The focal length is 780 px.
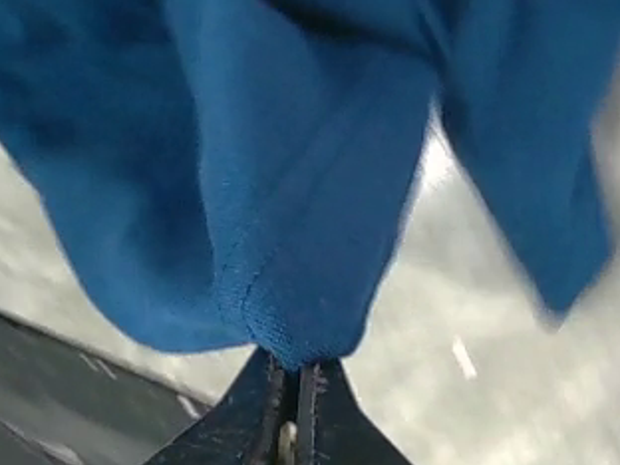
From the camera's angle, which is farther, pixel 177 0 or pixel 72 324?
pixel 72 324

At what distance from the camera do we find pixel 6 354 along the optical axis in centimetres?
44.3

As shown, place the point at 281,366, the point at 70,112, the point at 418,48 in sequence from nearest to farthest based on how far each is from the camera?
the point at 281,366 < the point at 418,48 < the point at 70,112

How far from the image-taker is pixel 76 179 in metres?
0.308

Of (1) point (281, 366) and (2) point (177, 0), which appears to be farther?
(2) point (177, 0)

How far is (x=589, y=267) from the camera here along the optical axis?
11.58 inches

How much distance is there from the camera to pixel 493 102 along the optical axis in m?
0.276

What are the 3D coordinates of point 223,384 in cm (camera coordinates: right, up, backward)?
(-4.3, -7.7, -39.3)

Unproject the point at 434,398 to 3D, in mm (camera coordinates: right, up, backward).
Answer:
(56, -75, -348)

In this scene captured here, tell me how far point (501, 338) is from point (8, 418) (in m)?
0.294

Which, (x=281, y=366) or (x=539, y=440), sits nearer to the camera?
(x=281, y=366)

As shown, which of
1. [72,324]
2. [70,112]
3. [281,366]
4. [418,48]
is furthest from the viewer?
[72,324]

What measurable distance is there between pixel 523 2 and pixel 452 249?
10.2 cm

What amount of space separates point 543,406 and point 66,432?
26.5cm

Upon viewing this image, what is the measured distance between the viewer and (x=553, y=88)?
27.3cm

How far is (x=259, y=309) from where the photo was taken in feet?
0.459

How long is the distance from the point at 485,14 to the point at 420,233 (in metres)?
0.097

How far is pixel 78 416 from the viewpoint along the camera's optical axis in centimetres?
43.4

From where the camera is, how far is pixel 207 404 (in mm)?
402

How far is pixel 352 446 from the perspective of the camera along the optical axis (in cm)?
9.2

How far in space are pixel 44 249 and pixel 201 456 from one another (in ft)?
1.137

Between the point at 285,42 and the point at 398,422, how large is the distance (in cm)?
21.1

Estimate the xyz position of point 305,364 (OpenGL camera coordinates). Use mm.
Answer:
(-1, -22, -129)
